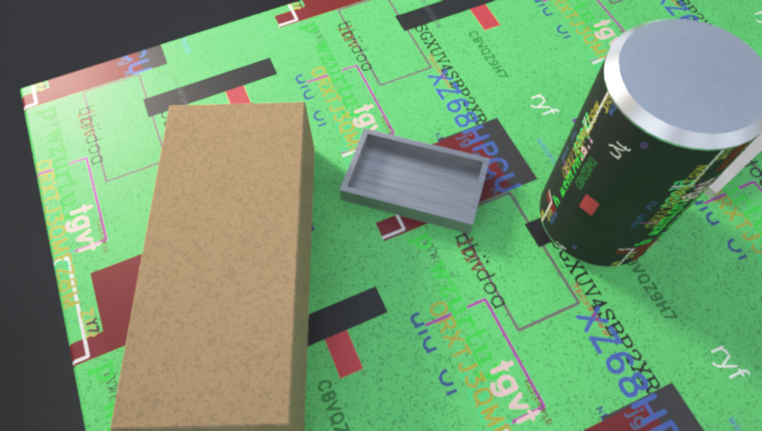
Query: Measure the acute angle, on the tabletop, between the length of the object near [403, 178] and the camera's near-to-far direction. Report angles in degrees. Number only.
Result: 72
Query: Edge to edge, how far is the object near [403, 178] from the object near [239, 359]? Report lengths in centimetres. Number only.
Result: 1.7
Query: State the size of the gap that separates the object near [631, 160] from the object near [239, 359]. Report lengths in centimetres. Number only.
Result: 13.0
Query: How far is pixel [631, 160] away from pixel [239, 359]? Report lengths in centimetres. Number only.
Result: 18.5
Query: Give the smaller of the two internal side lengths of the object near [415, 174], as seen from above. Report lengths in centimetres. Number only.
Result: 3.8
